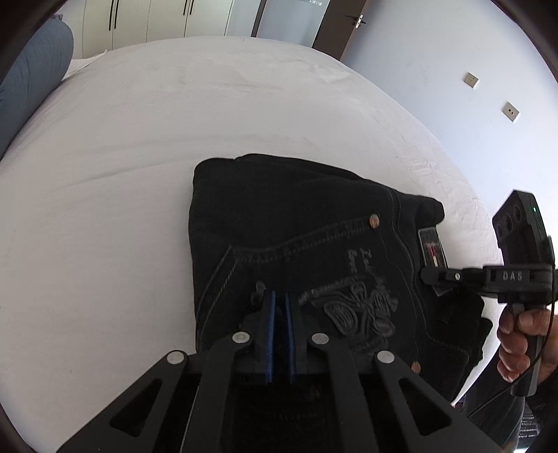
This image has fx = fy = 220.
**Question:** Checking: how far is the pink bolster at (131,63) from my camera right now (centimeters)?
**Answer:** There isn't a pink bolster in this view.

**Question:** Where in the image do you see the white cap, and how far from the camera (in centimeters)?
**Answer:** I don't see a white cap.

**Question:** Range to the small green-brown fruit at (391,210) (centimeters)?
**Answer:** No small green-brown fruit in view, so I can't say.

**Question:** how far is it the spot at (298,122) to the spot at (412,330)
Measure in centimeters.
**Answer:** 28.5 cm.

